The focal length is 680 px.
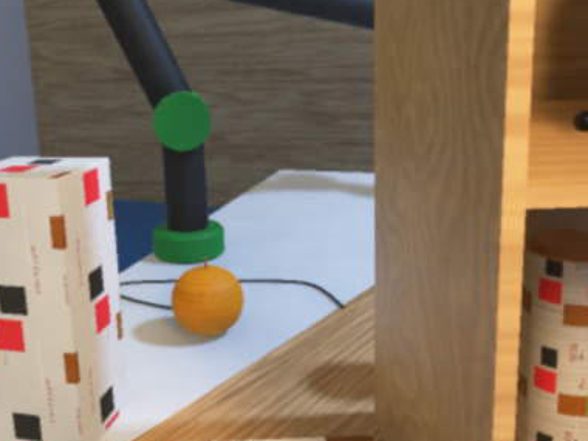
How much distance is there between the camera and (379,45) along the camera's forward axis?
0.41 metres

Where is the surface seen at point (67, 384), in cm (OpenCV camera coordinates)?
(-14.4, 10.4, 43.0)

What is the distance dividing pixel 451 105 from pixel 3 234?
11.12 inches

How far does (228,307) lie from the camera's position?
598mm

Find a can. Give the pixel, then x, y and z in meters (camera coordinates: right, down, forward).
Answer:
(570, 347), at (0.152, 0.070, 0.401)

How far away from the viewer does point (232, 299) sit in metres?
0.60

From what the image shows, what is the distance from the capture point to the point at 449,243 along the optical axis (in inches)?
11.16

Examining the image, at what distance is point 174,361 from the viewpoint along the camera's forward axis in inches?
22.62

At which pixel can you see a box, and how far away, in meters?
(42, 300), 0.417 meters

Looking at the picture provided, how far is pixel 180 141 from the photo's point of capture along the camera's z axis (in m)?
0.77

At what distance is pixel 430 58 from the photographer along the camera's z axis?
297 mm

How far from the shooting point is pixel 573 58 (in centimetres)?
43.8

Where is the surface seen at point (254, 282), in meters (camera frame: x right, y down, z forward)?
(-0.044, 0.067, 0.747)
